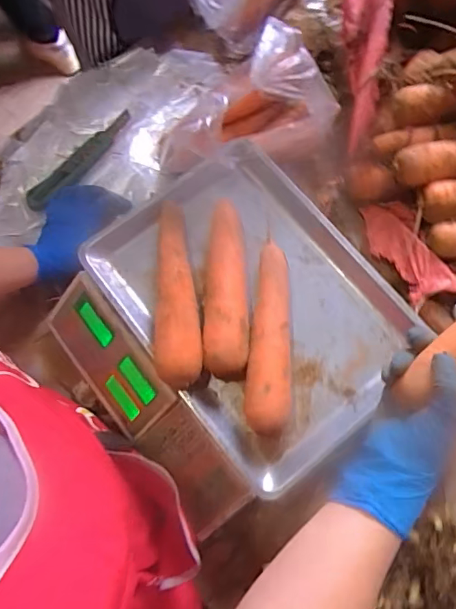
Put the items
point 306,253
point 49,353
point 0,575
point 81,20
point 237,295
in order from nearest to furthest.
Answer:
point 0,575
point 237,295
point 306,253
point 49,353
point 81,20

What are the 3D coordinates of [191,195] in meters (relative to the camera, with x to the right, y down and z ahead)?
(-0.042, -0.127, 0.583)

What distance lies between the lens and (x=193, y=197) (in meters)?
0.582

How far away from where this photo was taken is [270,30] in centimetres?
59.1

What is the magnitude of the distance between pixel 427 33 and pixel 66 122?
51.9cm

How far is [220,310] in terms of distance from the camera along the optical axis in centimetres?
48.3

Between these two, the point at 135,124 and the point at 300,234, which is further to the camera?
the point at 135,124

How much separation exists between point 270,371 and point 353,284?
0.493 ft

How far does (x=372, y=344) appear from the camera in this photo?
51.2 centimetres

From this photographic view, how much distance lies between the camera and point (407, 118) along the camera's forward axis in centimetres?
61.2

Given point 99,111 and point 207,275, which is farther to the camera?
point 99,111

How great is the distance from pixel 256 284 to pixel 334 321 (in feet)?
0.315

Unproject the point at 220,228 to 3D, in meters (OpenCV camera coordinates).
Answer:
(-0.008, -0.081, 0.527)

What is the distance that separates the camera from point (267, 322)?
0.486 m

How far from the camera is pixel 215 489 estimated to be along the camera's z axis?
20.20 inches

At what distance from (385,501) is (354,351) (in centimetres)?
17.8

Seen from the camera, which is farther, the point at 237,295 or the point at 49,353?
the point at 49,353

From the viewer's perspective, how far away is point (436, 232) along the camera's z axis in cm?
57.9

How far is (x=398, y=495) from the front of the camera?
36.9cm

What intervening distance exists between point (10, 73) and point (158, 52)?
1.363 m

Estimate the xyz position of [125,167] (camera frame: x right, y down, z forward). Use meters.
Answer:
(-0.141, -0.189, 0.693)

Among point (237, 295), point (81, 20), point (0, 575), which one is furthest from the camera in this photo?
point (81, 20)

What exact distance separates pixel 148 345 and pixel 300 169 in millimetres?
337
